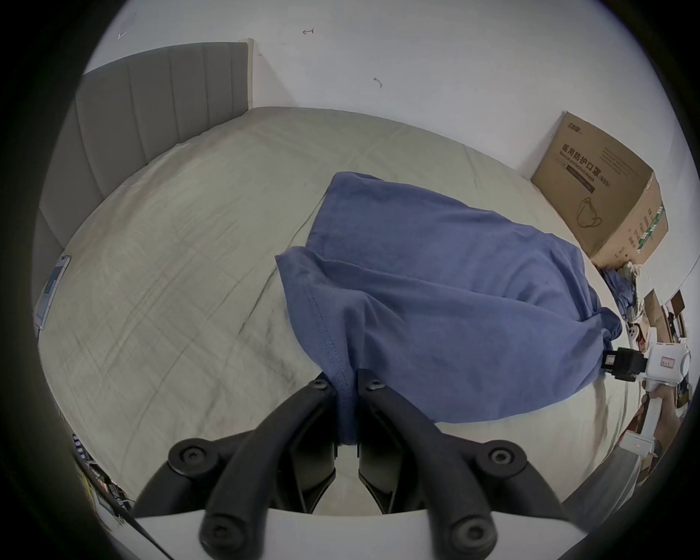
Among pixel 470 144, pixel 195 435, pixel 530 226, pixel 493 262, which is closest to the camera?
pixel 195 435

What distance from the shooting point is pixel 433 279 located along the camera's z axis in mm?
213

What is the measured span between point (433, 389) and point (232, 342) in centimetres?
16.7

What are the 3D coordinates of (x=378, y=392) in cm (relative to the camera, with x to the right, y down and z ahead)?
(1.2, 4.7, 8.0)

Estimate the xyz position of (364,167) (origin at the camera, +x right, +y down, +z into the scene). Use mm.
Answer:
(27, -214, 361)

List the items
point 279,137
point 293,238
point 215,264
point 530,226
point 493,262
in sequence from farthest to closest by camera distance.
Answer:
point 279,137, point 530,226, point 493,262, point 293,238, point 215,264

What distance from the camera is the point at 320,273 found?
0.18 metres

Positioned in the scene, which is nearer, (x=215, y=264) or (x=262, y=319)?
(x=262, y=319)

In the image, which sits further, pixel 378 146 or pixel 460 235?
pixel 378 146

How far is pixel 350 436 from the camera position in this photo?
0.277ft

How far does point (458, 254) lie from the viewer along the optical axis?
0.796 ft

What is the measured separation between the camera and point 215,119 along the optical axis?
0.53m

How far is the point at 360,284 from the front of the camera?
189 mm

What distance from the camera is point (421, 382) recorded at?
149mm

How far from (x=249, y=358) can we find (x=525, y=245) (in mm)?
444

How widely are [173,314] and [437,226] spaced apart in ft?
1.09

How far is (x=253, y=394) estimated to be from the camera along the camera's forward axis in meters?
0.13

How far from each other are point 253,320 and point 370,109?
1.00 meters

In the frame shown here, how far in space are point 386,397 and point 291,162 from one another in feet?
1.28

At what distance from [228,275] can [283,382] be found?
0.384 ft

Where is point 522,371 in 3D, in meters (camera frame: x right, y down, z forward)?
(0.179, 0.095, 0.157)

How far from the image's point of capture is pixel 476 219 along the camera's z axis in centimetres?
30.3

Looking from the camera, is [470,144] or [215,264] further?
[470,144]
